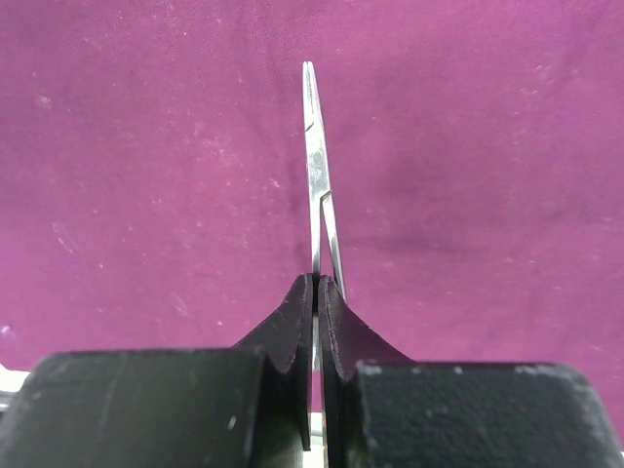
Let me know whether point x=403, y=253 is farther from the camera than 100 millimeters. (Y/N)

Y

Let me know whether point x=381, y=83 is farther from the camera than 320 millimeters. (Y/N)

N

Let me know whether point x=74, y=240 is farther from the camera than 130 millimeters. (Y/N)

Y

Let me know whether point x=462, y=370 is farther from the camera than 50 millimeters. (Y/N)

N

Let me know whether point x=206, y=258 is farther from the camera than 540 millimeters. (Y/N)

N

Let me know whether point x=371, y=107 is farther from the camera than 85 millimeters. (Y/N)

Y

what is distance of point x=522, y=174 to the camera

That's 171 millimeters.

